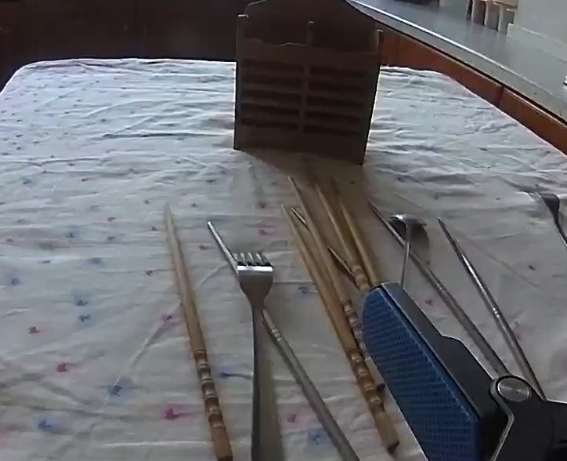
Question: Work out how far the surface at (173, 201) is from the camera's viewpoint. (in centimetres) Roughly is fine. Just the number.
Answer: 40

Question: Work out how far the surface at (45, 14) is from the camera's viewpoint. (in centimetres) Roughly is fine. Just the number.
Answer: 135

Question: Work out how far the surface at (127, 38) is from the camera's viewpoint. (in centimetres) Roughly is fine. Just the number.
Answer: 147

